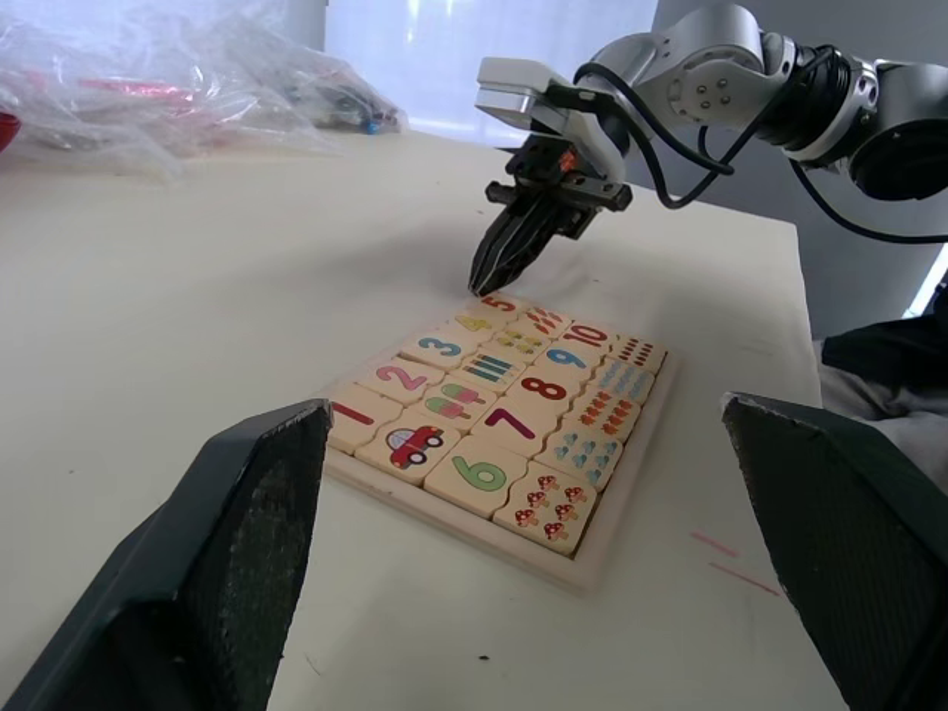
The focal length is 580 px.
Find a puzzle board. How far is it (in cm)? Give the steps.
Location: (501, 428)
Edges: (358, 370), (636, 474)
Span in pixels = sqrt((636 - 358)^2 + (474 - 370)^2) = 297 px
True span: about 12.5 cm
Distance = focal length * true span / span in pixels = 580 * 12.5 / 297 = 24.4 cm
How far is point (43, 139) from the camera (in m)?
0.438
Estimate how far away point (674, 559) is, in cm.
19.3
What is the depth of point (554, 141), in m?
0.337
